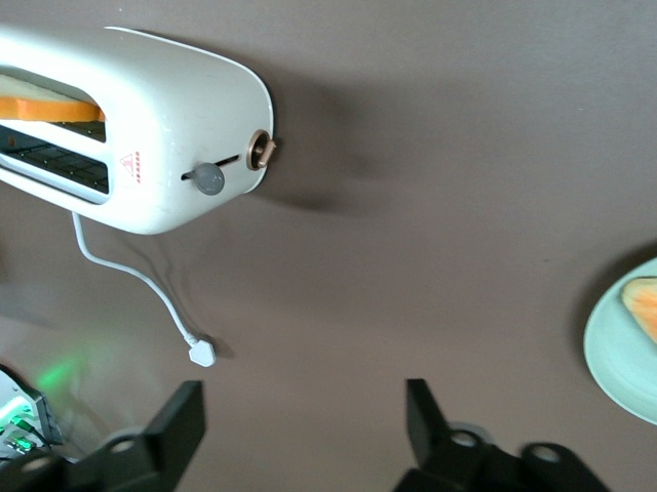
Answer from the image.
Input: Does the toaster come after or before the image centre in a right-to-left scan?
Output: after
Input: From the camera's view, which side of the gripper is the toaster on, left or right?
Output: left
